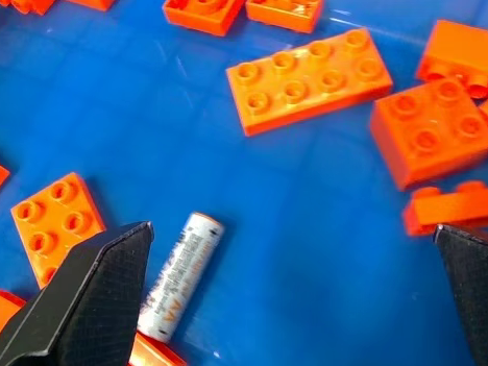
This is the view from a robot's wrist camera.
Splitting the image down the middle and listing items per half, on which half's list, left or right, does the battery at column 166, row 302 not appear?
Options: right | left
right

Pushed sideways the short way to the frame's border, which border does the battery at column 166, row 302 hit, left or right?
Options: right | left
left

